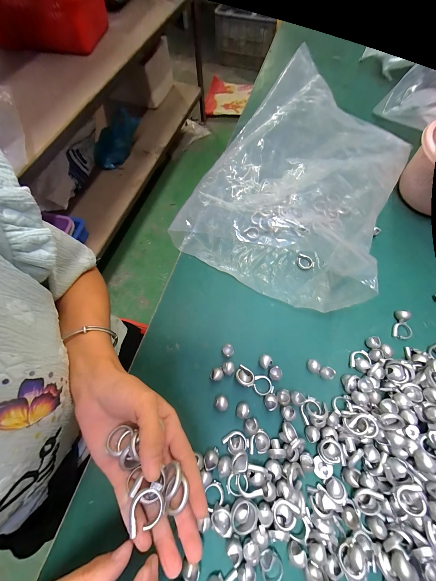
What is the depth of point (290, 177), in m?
0.268
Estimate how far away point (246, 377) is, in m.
0.246
